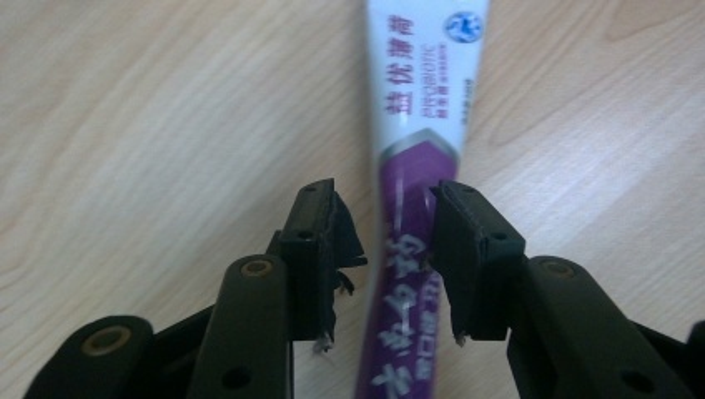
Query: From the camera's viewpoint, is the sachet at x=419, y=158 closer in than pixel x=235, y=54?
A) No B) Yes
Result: B
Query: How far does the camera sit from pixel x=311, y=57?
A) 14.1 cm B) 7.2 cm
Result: A
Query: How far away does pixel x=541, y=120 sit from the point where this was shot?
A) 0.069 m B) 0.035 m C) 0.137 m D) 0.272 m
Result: C
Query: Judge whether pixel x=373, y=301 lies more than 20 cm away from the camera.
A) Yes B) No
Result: B
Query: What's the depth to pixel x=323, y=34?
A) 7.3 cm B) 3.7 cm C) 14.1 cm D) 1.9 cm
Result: C
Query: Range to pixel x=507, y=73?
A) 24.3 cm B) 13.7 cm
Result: B
